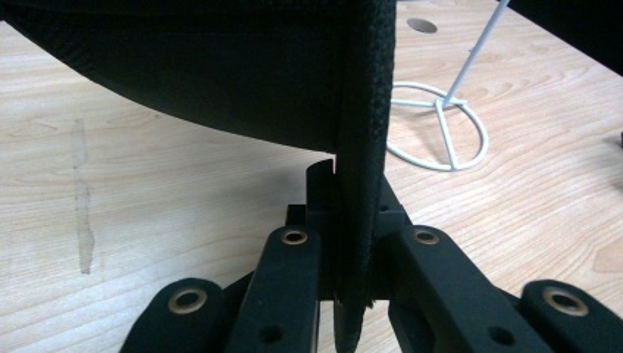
measured distance pixel (225, 243) to pixel (21, 233) (mm): 131
pixel (225, 243) range from camera (mm): 223
pixel (492, 146) depth from viewpoint (mm): 336
which farther pixel (21, 233) vs pixel (27, 87): pixel (27, 87)
more distant of pixel (588, 66) / pixel (532, 246): pixel (588, 66)
camera-to-pixel (172, 240) distance (mm): 218
distance between pixel (172, 240) and pixel (588, 66) (mm): 637
